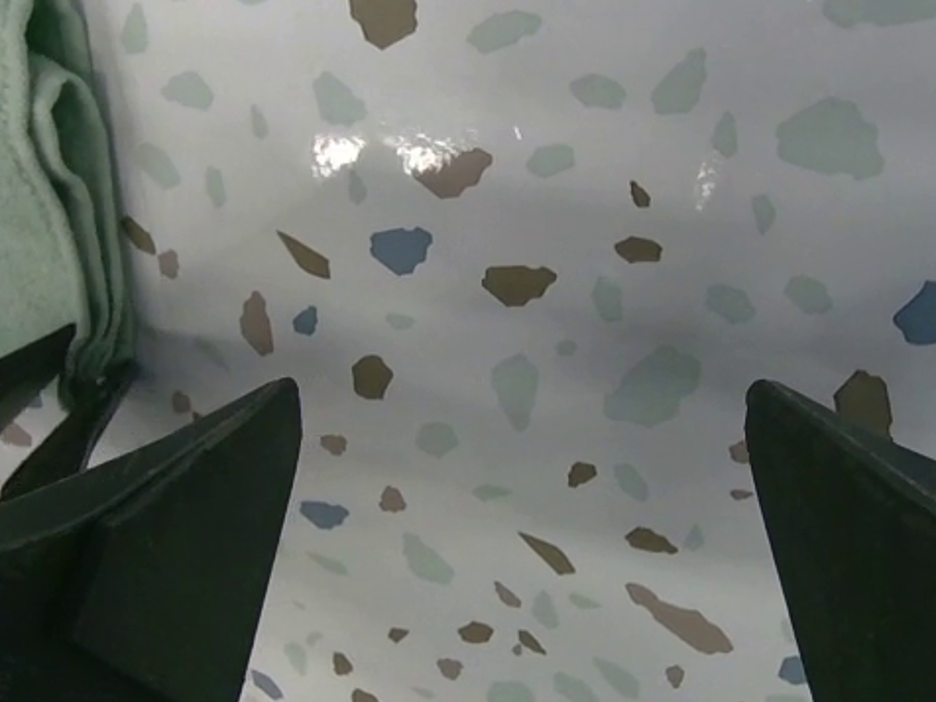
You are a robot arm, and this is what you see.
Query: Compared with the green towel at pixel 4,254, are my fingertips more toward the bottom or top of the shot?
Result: bottom
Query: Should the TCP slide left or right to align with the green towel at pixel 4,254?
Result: left
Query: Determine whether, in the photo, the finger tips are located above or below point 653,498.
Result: above
